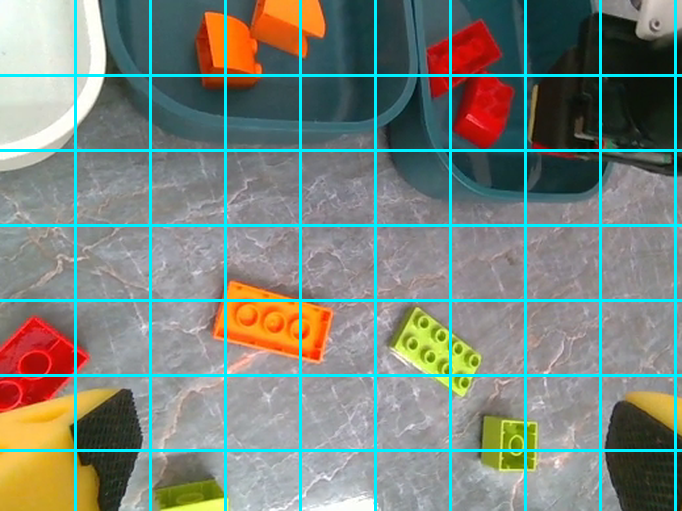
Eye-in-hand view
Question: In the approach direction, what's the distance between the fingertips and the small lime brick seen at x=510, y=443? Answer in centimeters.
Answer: 17.7

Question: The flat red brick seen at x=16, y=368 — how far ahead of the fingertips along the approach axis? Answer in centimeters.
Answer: 10.6

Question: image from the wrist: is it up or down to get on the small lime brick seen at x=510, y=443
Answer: down

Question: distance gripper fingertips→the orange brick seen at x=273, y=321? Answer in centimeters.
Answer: 21.1

